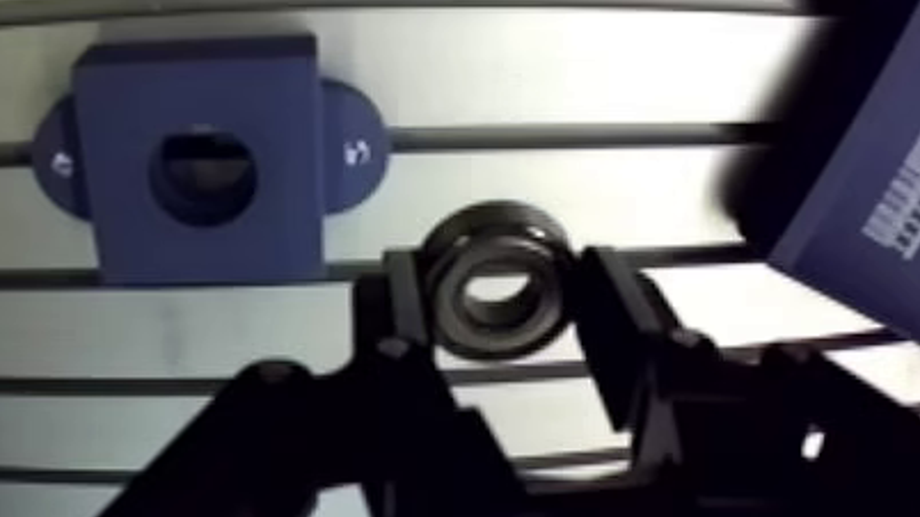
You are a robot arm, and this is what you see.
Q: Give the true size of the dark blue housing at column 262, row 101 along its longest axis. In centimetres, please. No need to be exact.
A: 12 cm.
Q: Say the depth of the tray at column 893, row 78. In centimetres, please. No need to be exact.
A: 26 cm.
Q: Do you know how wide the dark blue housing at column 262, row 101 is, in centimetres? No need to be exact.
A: 8 cm.
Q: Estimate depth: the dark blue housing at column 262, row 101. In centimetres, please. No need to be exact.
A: 26 cm.
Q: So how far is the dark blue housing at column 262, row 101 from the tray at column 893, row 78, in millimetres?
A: 213 mm.
